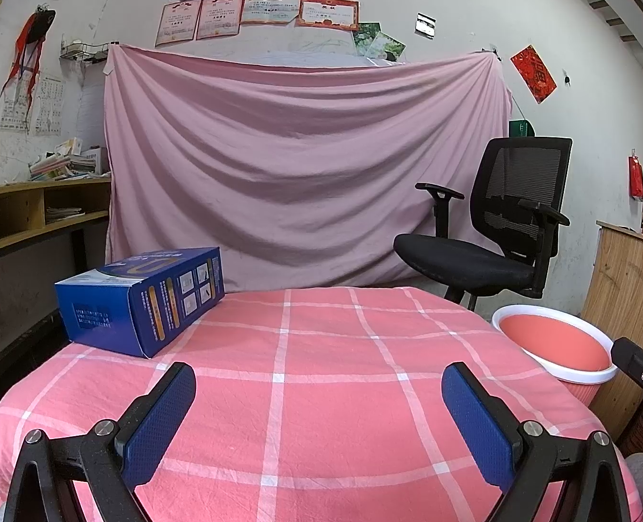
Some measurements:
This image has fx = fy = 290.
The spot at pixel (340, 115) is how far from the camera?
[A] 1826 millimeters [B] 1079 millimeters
B
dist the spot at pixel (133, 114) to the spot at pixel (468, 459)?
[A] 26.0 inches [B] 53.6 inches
B
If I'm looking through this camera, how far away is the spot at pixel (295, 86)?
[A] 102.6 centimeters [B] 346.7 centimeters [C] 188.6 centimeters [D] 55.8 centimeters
A
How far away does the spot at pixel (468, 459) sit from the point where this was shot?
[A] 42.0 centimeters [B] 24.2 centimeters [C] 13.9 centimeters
C
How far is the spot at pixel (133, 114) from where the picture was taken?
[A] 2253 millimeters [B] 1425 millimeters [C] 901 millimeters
C
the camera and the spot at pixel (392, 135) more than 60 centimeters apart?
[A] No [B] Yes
B
